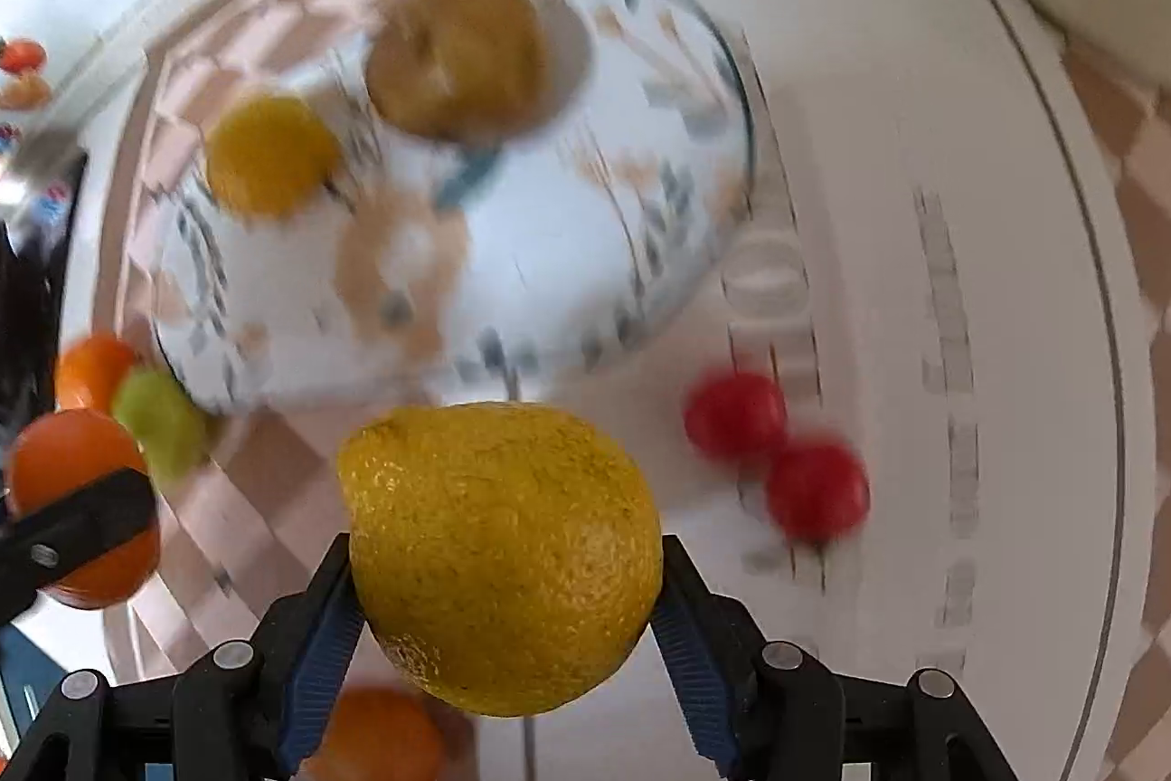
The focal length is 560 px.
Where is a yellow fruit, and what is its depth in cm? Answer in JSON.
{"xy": [506, 528], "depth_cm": 8.3}
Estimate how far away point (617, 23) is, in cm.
16.5
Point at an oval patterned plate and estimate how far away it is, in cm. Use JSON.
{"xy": [451, 266], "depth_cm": 19.7}
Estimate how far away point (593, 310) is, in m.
0.166
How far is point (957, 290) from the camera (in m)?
0.133
